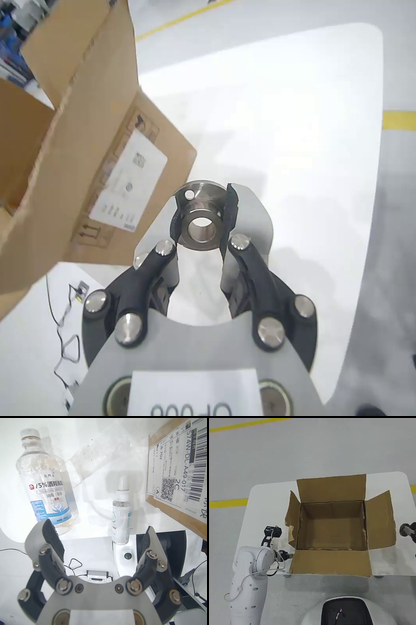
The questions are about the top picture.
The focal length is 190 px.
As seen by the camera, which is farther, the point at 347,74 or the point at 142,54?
the point at 142,54

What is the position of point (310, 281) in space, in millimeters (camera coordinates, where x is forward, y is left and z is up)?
(226, -122, -89)

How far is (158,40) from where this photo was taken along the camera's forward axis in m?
1.847

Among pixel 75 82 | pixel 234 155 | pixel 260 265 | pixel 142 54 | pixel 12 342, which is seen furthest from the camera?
pixel 142 54

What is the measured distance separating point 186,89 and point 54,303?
0.628m

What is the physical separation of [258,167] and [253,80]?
19.5 centimetres

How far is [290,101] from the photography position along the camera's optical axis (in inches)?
12.04

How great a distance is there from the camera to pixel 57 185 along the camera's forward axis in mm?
142

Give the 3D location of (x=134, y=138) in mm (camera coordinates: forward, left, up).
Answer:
(242, 98, 91)

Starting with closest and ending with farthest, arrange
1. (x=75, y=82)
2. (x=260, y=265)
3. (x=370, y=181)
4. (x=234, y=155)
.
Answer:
(x=260, y=265) → (x=75, y=82) → (x=370, y=181) → (x=234, y=155)

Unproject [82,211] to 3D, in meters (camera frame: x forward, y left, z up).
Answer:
(0.209, 0.142, -0.004)

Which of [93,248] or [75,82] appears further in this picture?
[93,248]

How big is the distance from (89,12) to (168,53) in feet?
6.301

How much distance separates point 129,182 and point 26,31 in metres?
5.871

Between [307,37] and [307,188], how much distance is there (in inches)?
12.08

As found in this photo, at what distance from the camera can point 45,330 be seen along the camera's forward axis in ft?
1.461

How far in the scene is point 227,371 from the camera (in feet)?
0.168

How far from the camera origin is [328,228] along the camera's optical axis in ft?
0.764

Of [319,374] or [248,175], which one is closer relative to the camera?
[319,374]

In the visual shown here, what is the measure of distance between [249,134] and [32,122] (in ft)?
1.442

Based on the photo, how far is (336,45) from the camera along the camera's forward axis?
11.57 inches

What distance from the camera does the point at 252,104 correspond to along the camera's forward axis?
0.339 metres

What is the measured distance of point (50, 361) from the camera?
1.340 feet
